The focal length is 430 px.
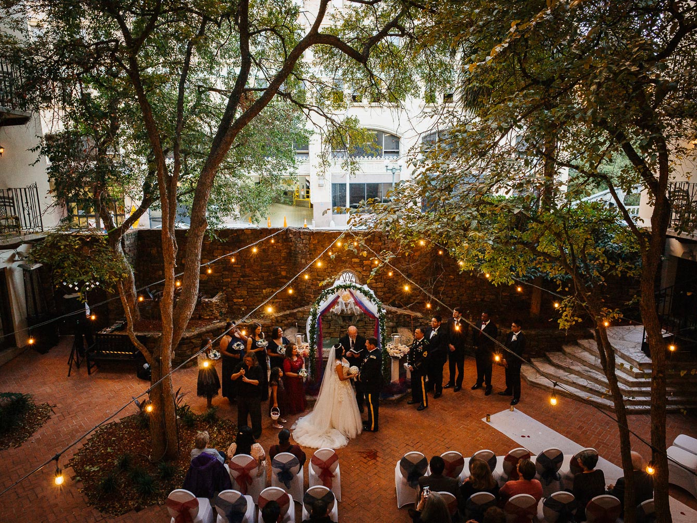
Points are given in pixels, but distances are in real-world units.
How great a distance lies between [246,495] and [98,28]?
7884mm

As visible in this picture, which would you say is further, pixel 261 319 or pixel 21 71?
pixel 261 319

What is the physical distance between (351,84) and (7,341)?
35.5 feet

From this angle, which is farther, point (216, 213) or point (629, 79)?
point (216, 213)

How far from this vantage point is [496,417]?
8.32 metres

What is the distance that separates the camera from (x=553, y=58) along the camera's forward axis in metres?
5.57

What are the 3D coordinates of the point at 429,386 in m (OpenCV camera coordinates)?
(1.74, 2.69, 9.21)

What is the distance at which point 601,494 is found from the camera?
17.3 ft

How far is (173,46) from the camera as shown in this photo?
348 inches

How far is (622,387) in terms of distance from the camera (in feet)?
29.0

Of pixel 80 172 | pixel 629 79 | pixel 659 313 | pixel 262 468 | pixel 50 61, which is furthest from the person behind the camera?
pixel 659 313

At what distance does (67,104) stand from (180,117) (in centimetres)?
273

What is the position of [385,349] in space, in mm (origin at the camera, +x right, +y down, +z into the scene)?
(762, 1850, 8930)

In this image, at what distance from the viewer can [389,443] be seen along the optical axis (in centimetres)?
746

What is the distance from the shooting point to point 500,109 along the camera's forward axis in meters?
4.64

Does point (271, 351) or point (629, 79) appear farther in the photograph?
point (271, 351)

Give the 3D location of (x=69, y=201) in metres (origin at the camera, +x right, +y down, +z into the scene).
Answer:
(-5.86, -1.25, 8.84)

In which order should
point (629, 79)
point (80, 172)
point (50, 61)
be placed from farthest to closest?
point (80, 172)
point (50, 61)
point (629, 79)

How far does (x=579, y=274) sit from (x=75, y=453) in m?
8.27

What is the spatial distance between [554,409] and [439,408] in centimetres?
229

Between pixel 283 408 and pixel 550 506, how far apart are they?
4.88 m

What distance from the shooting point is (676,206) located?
5.08 metres

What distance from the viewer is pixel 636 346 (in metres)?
9.96
